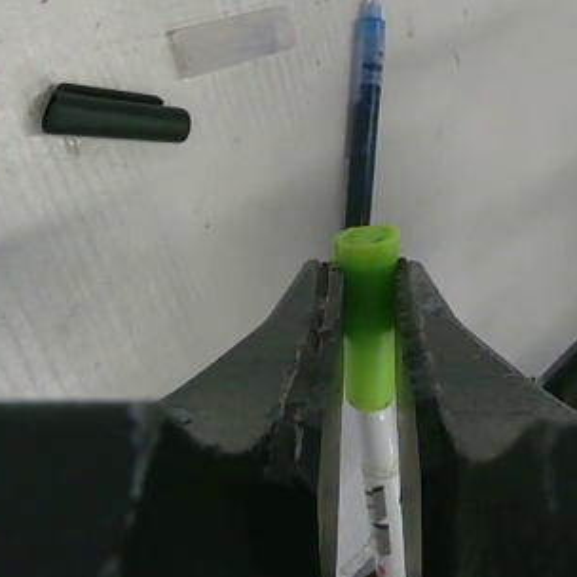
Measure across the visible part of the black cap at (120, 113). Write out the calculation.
Actual size ≈ 4.1 cm
Endpoints: (47, 107), (190, 119)
Size in the image = √((190 - 47)² + (119 - 107)²) = 144 px
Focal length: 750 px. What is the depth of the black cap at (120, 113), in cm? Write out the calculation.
Distance from the camera = focal length · actual size / size in the image = 750 · 4.1 / 144 = 21.4 cm
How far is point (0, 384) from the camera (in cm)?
19.7
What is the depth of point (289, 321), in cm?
10.8
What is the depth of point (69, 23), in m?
0.206
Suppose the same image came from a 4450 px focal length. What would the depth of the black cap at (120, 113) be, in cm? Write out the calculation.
Distance from the camera = focal length · actual size / size in the image = 4450 · 4.1 / 144 = 126.7 cm
